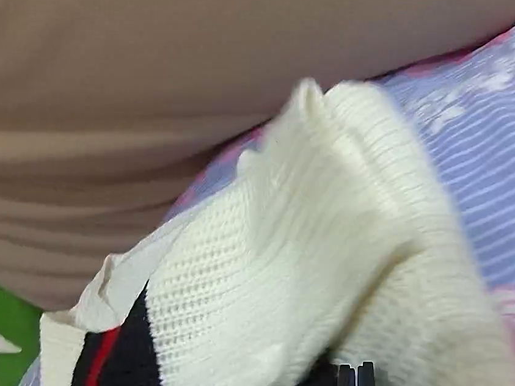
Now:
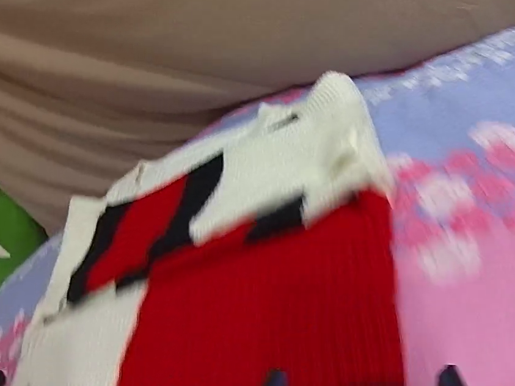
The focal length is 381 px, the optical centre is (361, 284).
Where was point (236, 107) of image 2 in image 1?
[222, 149]
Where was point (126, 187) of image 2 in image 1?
[91, 305]
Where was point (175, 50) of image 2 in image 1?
[101, 95]
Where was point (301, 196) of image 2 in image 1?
out of view
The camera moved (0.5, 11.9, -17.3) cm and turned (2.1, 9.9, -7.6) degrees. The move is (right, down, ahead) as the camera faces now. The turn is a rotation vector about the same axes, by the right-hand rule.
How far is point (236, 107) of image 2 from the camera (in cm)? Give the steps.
Same point in image 1: (222, 149)
Lens distortion: too large to triangulate
Estimated depth ≈ 50.4 cm
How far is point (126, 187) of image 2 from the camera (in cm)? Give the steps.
Same point in image 1: (91, 305)
Lens distortion: too large to triangulate
Estimated depth ≈ 41.8 cm
